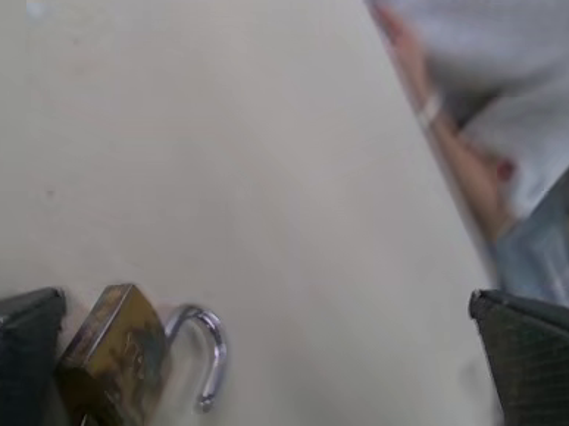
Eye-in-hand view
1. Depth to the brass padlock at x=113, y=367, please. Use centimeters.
It's 9.5 centimeters away.
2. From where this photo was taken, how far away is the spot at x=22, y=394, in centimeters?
About 7.6 centimeters.
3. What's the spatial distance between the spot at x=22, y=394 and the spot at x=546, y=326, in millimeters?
It's about 75 millimeters.
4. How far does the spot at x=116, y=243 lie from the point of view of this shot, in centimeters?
It's roughly 11.8 centimeters from the lens.
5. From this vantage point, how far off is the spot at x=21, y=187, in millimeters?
The depth is 104 millimeters.
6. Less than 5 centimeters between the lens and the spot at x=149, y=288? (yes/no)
No
